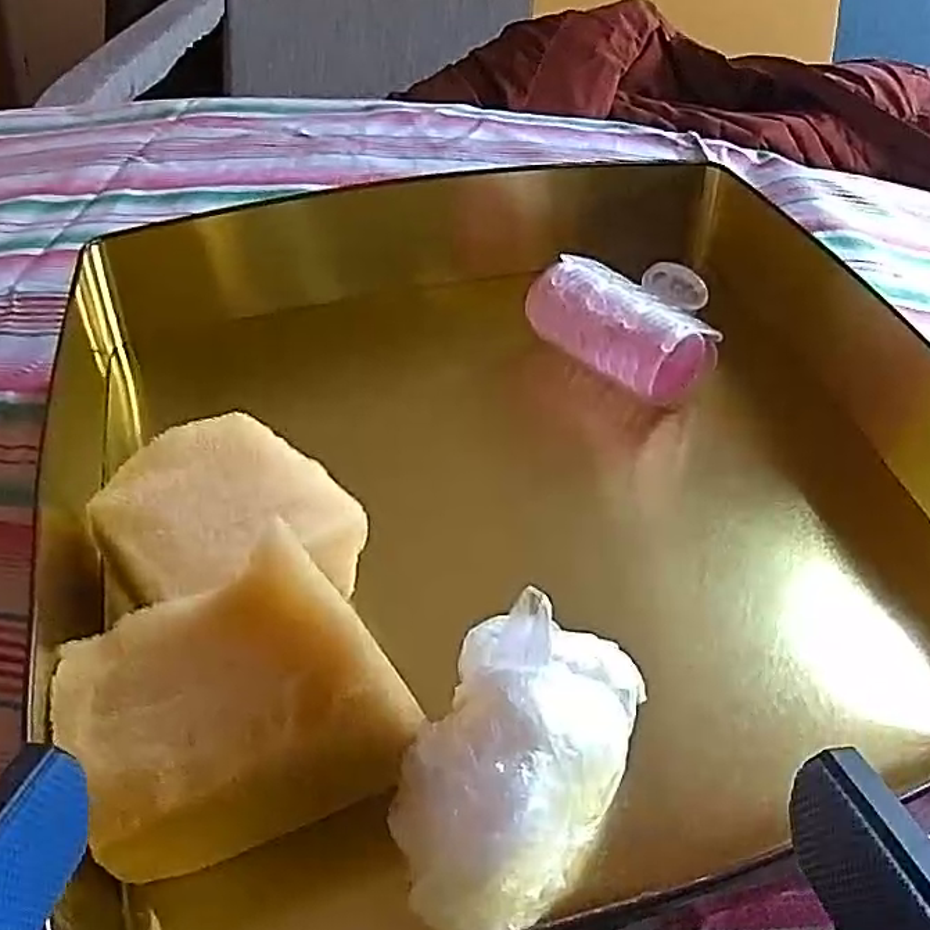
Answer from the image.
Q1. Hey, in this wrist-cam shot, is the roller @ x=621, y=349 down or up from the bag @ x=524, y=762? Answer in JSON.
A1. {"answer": "up"}

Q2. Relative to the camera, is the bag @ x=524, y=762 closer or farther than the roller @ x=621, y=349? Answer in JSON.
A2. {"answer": "closer"}

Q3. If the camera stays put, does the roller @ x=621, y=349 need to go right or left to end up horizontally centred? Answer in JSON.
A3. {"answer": "left"}

